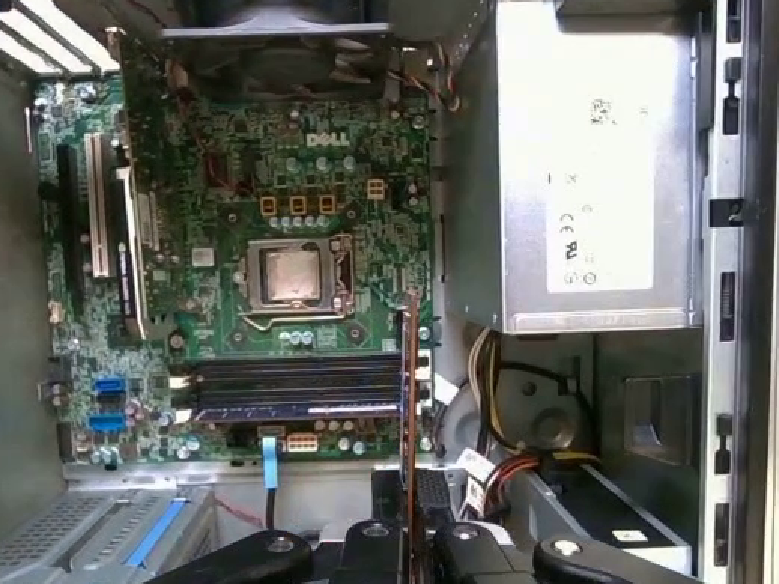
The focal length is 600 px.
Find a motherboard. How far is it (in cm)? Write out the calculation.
Location: (241, 247)
Endpoints: (46, 258), (433, 247)
Size in the image = √((433 − 46)² + (258 − 247)²) = 387 px
True size ≈ 24.5 cm
Distance = focal length × true size / size in the image = 600 × 24.5 / 387 = 38.0 cm
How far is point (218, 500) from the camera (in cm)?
40.6
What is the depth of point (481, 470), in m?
0.365
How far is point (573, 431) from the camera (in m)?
0.399
